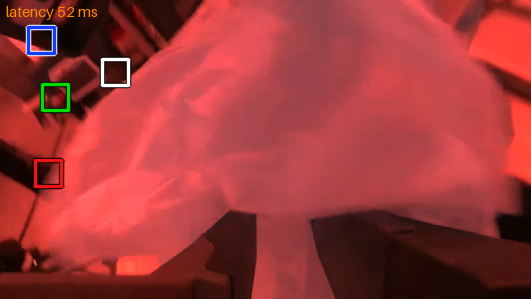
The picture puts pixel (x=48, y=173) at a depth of 0.550 m.
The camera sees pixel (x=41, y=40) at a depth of 0.127 m.
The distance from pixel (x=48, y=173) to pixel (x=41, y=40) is 0.526 m.
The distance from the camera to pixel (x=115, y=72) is 2.317 m.
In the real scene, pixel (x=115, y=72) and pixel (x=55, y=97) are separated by 0.467 m, point to point.
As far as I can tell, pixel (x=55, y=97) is 2.234 m from the camera.
